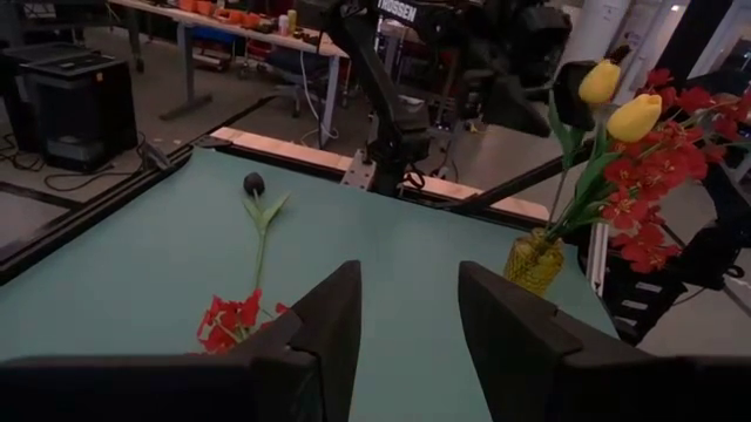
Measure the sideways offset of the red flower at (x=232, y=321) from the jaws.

It's 14.9 centimeters to the left.

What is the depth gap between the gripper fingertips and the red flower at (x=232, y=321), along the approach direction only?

Around 20.6 centimeters to go.

